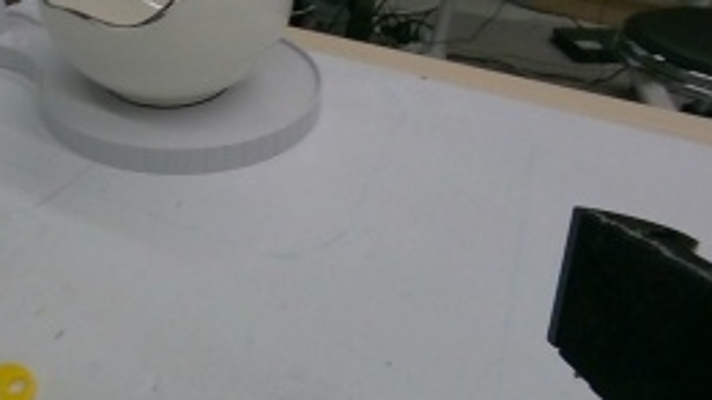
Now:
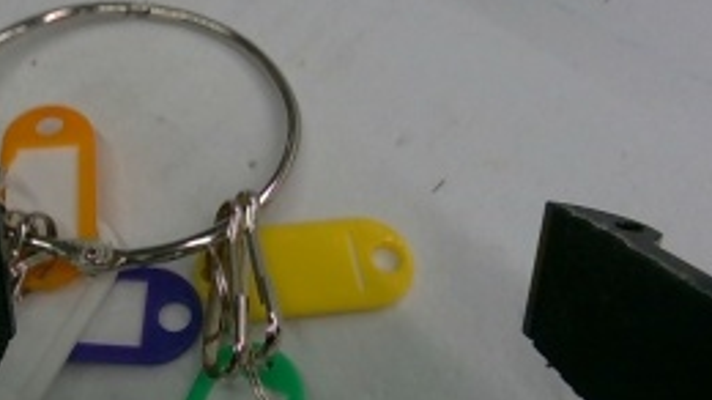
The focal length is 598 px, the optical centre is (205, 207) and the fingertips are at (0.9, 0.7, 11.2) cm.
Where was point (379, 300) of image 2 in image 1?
out of view
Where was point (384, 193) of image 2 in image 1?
[23, 346]
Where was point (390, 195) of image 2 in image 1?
[27, 347]
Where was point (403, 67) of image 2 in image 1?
[45, 266]
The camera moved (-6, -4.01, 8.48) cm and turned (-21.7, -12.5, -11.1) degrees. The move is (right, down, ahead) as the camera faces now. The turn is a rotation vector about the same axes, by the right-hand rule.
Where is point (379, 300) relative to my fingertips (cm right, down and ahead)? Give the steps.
Same point in image 1: out of view, so can't triangulate
Depth by eye: about 12.7 cm
Right of the camera = (x - centre x) * depth / focal length = (379 - 205) * 12.7 / 598 = 3.7 cm
Down from the camera = (y - centre y) * depth / focal length = (300 - 207) * 12.7 / 598 = 2.0 cm
From the fingertips = (right, down, depth) - fingertips = (3.7, 2.0, 12.7) - (0.9, 0.7, 11.2) = (2.8, 1.3, 1.5) cm
Would the fingertips close on that exact spot? maybe
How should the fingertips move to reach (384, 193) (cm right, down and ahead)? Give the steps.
Same point in image 1: (23, 346)
Lens distortion: small
Without the rotation = (23, 346) rotated by (21.7, 12.5, 11.1) degrees = (160, 92)
Parallax in x = 160 - 384 = -224 px
Pixels from centre = 160 - 205 = -45 px
Depth = (focal length * move right - pixels from centre * move ahead) / parallax = (598 * (-6) - (-45) * 8.48) / (-224) = (-3588 - (-381.6)) / (-224) = -3206.4 / (-224) = 14.3 cm
Right of the camera = (x - centre x) * depth / focal length = (384 - 205) * 14.3 / 598 = 4.3 cm
Down from the camera = (y - centre y) * depth / focal length = (193 - 207) * 14.3 / 598 = -0.3 cm
From the fingertips = (right, down, depth) - fingertips = (4.3, -0.3, 14.3) - (0.9, 0.7, 11.2) = (3.4, -1.0, 3.1) cm
Would the fingertips close on that exact spot? no
